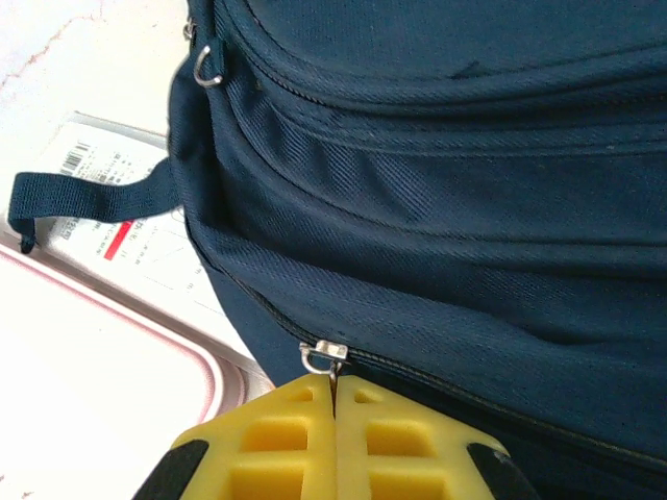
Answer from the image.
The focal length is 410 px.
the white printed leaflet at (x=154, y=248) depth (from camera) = 196 mm
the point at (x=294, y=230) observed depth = 121 mm
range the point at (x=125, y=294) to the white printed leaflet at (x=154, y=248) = 25 mm
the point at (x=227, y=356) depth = 170 mm
